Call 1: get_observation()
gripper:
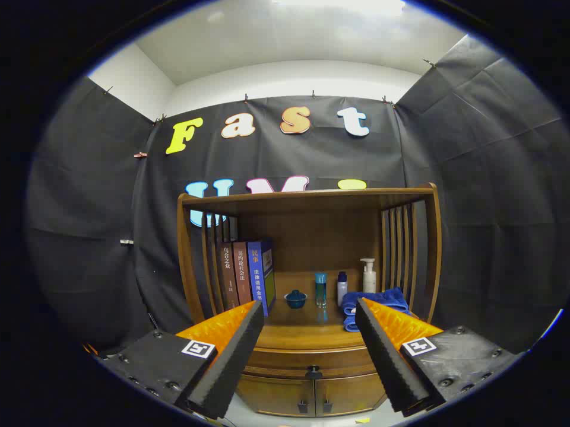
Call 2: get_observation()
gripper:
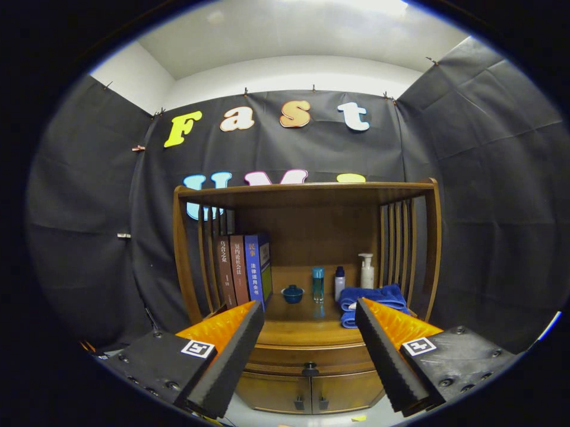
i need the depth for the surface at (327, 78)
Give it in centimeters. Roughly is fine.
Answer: 125 centimeters
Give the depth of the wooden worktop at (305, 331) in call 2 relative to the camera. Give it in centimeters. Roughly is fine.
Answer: 39 centimeters
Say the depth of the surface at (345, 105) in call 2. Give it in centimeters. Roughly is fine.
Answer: 113 centimeters
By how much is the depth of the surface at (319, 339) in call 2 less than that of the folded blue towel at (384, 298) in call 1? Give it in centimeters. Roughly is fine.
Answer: 10 centimeters
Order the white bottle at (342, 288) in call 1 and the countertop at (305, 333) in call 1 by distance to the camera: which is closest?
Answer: the countertop
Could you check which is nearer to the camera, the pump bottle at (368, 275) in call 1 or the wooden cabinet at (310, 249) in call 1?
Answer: the pump bottle
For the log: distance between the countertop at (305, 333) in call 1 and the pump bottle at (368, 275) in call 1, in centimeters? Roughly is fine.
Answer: 30 centimeters
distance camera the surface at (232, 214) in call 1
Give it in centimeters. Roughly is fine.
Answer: 63 centimeters
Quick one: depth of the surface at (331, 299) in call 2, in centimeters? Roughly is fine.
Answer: 58 centimeters
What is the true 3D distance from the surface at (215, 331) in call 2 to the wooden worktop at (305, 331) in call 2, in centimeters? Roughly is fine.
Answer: 40 centimeters
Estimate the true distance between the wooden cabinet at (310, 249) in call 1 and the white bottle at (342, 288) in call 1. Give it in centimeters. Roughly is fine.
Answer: 20 centimeters
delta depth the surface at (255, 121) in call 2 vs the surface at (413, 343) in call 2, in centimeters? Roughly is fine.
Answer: 110 centimeters
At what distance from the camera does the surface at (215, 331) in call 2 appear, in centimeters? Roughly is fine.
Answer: 9 centimeters
